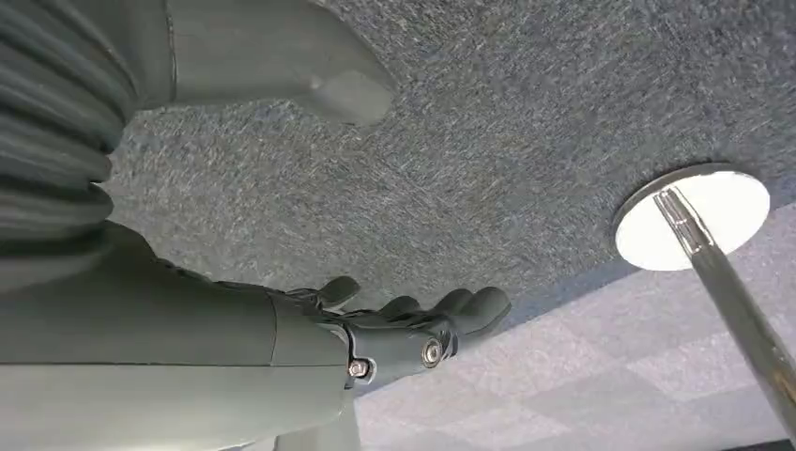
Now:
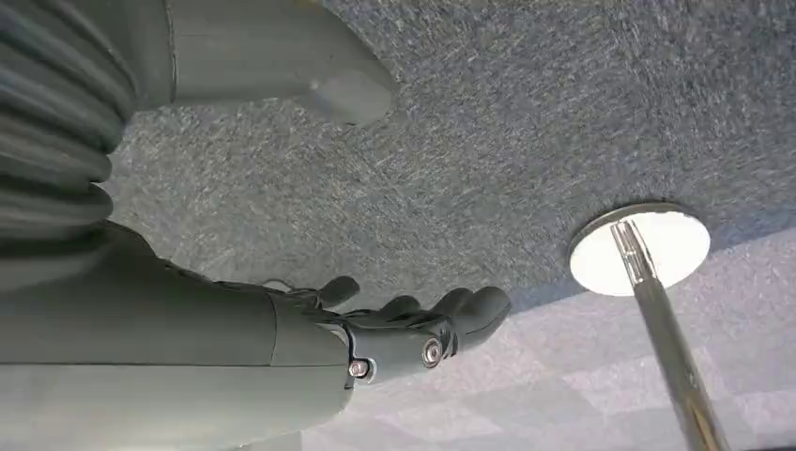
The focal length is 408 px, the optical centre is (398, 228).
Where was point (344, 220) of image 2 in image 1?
[376, 230]
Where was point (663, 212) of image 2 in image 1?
[710, 174]
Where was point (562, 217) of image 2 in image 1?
[600, 195]
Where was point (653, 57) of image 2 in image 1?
[673, 10]
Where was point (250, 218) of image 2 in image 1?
[284, 241]
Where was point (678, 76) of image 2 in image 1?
[703, 25]
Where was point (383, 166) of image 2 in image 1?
[407, 169]
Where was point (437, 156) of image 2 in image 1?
[460, 151]
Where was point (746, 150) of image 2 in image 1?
[794, 92]
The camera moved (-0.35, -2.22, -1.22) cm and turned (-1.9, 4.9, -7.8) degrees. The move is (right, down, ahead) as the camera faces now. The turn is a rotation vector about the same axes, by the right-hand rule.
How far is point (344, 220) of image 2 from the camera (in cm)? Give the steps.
Same point in image 1: (376, 230)
Lens distortion: small
With the camera's turn undone = (376, 230) rotated by (1.9, -4.9, 7.8) degrees = (342, 211)
Parallax in y = 211 - 220 = -9 px, too small to triangulate
Depth by eye ≈ 103.1 cm
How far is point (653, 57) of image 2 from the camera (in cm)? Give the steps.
Same point in image 1: (673, 10)
Lens distortion: small
With the camera's turn undone = (673, 10) rotated by (1.9, -4.9, 7.8) degrees = (655, 41)
Parallax in y = 41 - 57 = -16 px
Pixels from centre = 41 - 228 = -187 px
Depth = (focal length × move down - pixels from centre × move ahead) / parallax = (408 × (-2.22) - (-187) × (-1.22)) / (-16) = (-905.76 - 228.14) / (-16) = -1133.9 / (-16) = 70.9 cm
